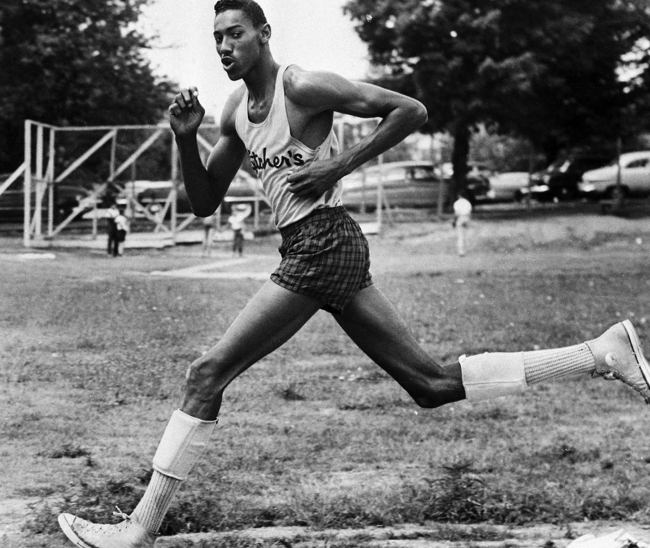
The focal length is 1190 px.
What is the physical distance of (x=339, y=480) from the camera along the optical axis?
6092 mm

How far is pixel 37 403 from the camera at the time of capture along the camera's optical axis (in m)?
7.86

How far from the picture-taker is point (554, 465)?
644cm

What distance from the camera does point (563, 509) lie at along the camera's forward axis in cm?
556

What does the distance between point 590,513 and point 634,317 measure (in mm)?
6927

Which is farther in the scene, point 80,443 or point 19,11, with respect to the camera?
point 19,11

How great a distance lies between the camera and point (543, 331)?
11.1 m

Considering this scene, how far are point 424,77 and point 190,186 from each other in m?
21.3

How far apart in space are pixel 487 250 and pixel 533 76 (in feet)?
16.8

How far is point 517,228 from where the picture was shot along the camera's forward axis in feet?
81.4

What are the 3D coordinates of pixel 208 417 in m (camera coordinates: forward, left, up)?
(4.22, 0.41, -0.51)

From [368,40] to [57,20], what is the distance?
6.70 meters

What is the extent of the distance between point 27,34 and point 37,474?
2121cm

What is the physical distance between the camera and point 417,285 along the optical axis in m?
15.4

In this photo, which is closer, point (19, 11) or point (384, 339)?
point (384, 339)

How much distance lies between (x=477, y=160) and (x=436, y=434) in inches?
1743

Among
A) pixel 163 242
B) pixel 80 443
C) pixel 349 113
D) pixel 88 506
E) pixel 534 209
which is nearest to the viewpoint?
pixel 349 113

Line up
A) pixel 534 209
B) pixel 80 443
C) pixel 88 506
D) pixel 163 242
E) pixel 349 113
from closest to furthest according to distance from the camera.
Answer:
pixel 349 113
pixel 88 506
pixel 80 443
pixel 163 242
pixel 534 209

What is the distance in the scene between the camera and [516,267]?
18420mm

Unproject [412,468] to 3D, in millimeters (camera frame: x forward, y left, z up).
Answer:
(6341, -464, -1034)

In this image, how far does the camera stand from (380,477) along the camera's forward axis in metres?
6.15

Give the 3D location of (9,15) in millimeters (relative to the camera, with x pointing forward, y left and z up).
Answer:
(25321, 6644, 5464)

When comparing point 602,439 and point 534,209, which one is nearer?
point 602,439
